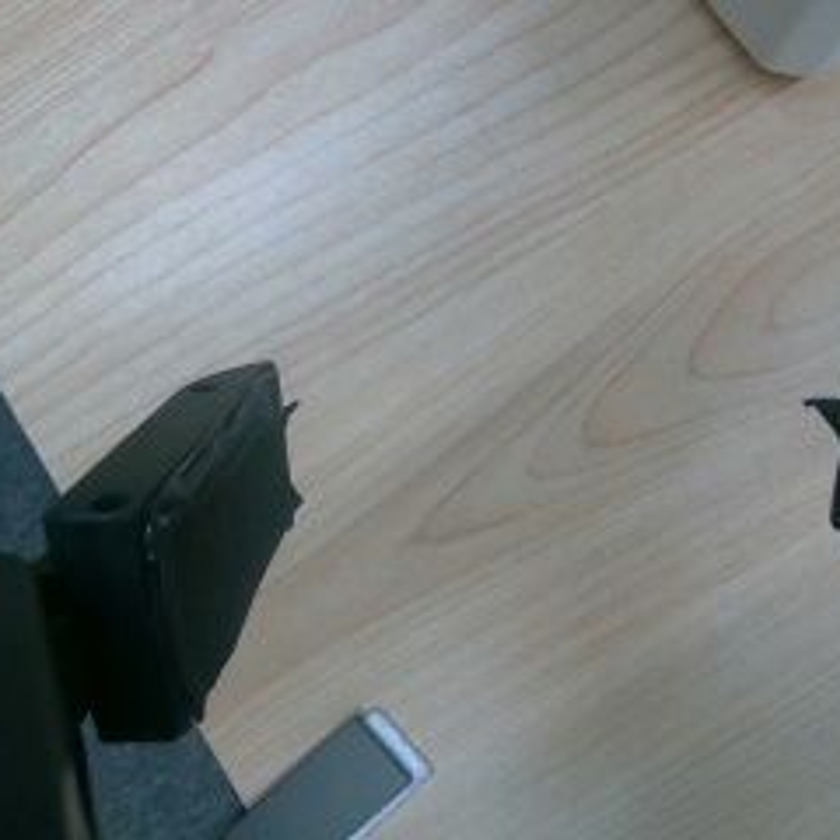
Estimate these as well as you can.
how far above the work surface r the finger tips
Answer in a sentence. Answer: The tips are 2.7 inches up.
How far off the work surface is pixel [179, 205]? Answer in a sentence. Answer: It's 0.0 inches up.
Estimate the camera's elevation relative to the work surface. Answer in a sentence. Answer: The camera is at 7.2 inches.
